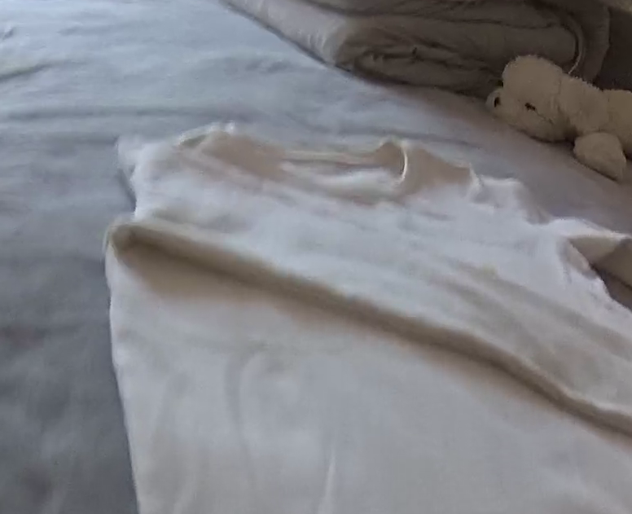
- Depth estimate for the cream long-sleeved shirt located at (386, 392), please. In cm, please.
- About 25.8 centimeters
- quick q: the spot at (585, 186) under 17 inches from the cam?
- No
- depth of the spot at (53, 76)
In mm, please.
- About 578 millimeters
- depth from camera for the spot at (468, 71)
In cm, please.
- About 87.6 centimeters
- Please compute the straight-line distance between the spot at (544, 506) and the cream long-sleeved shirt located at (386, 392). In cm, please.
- About 8.4 centimeters
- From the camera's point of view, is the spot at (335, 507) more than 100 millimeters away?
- Yes
